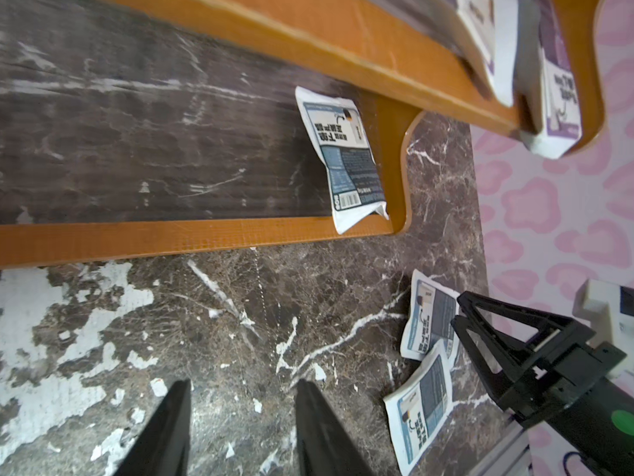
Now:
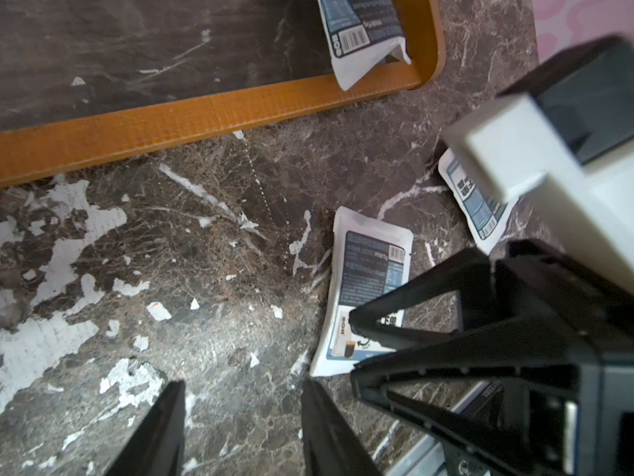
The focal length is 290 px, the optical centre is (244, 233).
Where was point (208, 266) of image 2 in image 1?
[208, 353]
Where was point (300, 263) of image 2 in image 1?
[283, 363]
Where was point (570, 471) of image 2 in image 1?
out of view
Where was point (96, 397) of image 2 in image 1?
[86, 464]
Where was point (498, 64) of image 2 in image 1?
[451, 224]
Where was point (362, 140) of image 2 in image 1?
[345, 266]
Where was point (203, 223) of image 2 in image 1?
[211, 313]
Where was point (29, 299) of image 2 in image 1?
[58, 357]
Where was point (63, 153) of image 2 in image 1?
[128, 246]
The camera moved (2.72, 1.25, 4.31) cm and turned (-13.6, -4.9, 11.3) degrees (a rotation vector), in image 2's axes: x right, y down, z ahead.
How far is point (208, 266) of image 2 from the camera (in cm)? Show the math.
Match in image 1: (208, 353)
Lens distortion: small, but non-square pixels can throw off triangulation
Estimated depth ≈ 18.7 cm
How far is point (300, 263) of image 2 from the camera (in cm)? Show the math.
Match in image 1: (283, 363)
Lens distortion: small, but non-square pixels can throw off triangulation
Estimated depth ≈ 21.9 cm
